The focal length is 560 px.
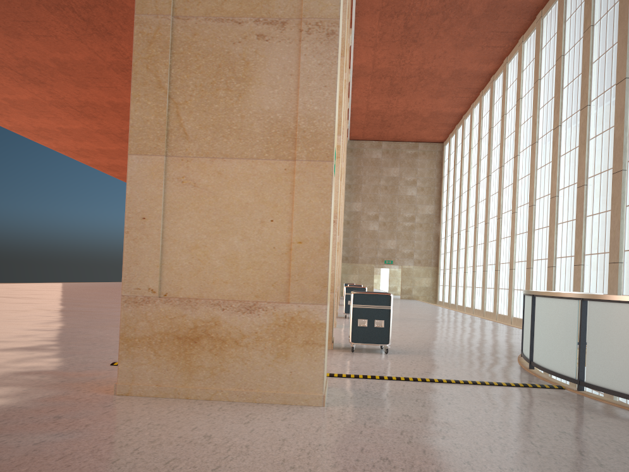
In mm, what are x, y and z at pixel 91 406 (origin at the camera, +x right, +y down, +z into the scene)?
(-2953, 2258, 7296)

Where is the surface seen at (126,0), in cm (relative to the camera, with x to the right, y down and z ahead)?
(-1084, -1351, 3319)

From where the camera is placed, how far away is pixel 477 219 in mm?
44367

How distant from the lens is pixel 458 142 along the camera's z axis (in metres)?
54.4

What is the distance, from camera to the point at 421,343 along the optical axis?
54.9 feet

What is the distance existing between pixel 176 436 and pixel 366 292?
8510 mm

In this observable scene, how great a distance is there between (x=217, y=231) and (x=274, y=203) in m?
0.93

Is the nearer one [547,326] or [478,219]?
[547,326]

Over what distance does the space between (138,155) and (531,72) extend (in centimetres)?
3060

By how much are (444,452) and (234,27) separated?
6466mm

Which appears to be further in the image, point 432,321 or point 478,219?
point 478,219

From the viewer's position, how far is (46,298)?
31714 mm

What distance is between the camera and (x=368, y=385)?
9.68 meters

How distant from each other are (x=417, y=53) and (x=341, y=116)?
2627 centimetres

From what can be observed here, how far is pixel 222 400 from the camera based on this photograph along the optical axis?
7.93 metres

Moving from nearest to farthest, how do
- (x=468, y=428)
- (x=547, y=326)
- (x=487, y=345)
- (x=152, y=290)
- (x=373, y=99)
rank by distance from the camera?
(x=468, y=428) < (x=152, y=290) < (x=547, y=326) < (x=487, y=345) < (x=373, y=99)

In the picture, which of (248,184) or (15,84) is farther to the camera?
(15,84)

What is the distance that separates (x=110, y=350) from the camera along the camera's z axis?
12.5 m

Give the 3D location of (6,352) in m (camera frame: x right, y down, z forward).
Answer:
(-6.42, 2.43, 11.53)

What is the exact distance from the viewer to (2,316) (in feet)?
64.3

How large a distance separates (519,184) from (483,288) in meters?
9.58

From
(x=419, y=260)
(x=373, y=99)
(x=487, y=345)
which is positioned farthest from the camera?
(x=419, y=260)

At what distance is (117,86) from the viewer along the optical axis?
48.5 metres
